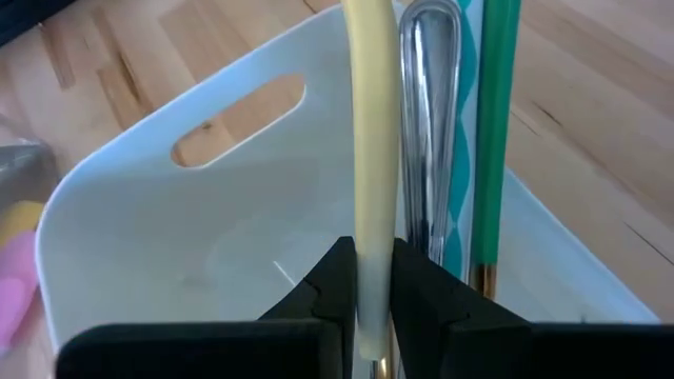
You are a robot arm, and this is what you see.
The estimated depth of point (434, 177) from the camera is 102 mm.
From the viewpoint of this photo, point (507, 274) is 146 mm away.
Measured in 3D, the distance from point (550, 148) to point (608, 213) is 38 mm.
Point (460, 262) lies at roughly 107 mm from the camera.
Seen from the camera, point (425, 27) lies at a depth of 94 mm.
In this image, the depth of point (273, 67) is roughly 120 mm.
Seen from the camera, point (550, 148) lies at a depth of 166 mm.
The image puts point (608, 213) at a depth of 150 mm.
